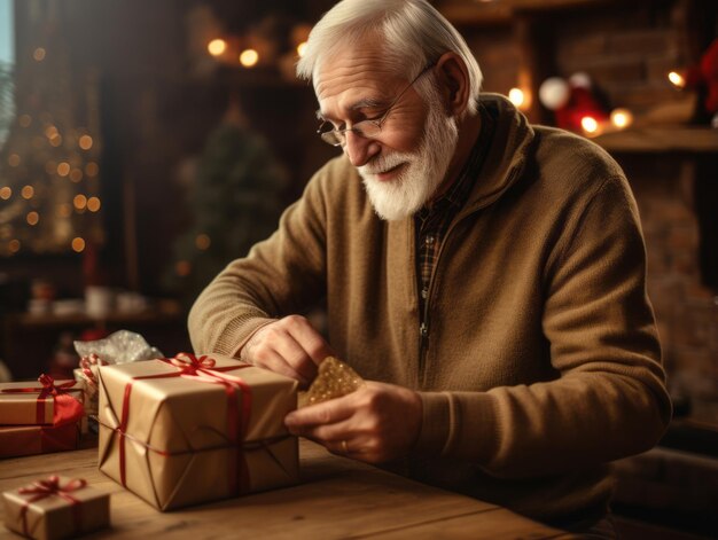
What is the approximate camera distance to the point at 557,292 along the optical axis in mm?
1567

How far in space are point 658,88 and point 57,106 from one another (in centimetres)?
305

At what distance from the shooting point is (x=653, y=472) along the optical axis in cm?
293

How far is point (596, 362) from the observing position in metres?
1.44

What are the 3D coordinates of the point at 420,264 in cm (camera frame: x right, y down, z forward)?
(12, -1, 178)

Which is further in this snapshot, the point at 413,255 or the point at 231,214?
the point at 231,214

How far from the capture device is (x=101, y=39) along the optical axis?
4898 mm

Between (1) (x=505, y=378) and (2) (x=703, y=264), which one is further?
(2) (x=703, y=264)

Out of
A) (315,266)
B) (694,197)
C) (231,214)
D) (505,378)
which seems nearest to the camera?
(505,378)

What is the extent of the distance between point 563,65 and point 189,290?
7.06ft

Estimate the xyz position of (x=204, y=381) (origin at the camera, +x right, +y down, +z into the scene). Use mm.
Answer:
(-213, 153, 1239)

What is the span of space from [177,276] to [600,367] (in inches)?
136

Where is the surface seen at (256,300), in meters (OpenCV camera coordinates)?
(-0.22, 0.07, 1.89)

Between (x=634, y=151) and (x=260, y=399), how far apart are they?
8.20 ft

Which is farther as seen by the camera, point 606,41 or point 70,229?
point 70,229

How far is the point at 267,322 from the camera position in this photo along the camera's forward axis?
1620 millimetres

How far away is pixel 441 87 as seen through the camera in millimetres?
1702

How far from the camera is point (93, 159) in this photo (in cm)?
482

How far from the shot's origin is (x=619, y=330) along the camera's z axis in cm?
145

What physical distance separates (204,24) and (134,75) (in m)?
0.48

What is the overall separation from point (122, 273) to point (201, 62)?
124cm

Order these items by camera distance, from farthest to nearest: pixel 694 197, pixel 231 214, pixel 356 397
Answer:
pixel 231 214, pixel 694 197, pixel 356 397

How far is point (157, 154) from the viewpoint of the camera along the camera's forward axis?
5000mm
